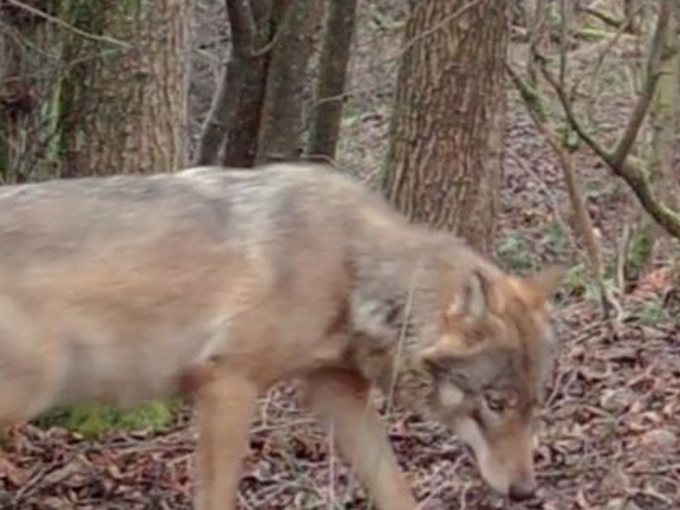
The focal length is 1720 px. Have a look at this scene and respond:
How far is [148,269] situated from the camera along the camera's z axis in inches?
260

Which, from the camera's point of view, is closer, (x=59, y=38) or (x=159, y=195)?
(x=159, y=195)

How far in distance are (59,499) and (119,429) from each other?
3.60ft

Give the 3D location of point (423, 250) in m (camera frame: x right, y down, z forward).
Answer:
(0.34, -0.02, 7.10)

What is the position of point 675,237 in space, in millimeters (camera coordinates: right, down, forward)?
(2673, -140, 13804)

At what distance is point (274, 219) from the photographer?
272 inches

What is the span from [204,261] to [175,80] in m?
3.22

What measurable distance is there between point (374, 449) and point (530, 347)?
0.76m

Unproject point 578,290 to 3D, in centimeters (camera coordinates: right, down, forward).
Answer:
(168, 25, 1213)

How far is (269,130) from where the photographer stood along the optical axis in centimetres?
1286

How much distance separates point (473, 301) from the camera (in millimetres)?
6801

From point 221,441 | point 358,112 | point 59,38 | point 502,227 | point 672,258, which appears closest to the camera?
point 221,441

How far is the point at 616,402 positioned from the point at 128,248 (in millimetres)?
2996

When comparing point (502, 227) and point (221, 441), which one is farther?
point (502, 227)

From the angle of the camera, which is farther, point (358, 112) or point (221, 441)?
point (358, 112)

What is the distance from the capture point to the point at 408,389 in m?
7.00

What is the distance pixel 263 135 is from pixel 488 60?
216 centimetres

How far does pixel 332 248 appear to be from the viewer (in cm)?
692

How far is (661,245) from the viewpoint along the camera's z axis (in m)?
13.7

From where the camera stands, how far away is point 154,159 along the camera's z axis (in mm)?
9620

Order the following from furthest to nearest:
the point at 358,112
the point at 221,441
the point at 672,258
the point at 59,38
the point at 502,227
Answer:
the point at 358,112, the point at 502,227, the point at 672,258, the point at 59,38, the point at 221,441

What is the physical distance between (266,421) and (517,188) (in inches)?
434

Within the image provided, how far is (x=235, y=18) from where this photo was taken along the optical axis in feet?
41.2
